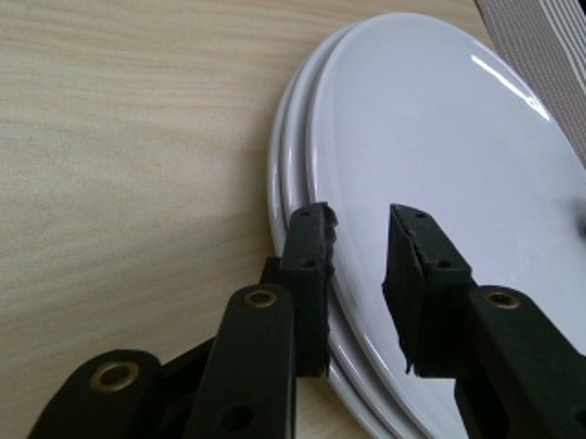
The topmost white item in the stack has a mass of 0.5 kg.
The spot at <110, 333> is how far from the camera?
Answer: 0.107m
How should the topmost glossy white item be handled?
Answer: Grip it gently but firmly by its rim and lift it slowly, since it is smooth and may slip or break.
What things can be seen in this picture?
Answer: There is a stack of white plates, a light wood-grain surface, a grey striped fabric or mat, and a black two-fingered gripper.
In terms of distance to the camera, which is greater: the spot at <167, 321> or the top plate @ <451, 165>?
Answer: the top plate @ <451, 165>
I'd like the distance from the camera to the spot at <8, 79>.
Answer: 0.115m
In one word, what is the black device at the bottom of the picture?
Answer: Gripper
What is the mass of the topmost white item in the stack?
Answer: Its mass is 0.5 kg.
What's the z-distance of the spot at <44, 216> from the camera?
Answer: 0.108m
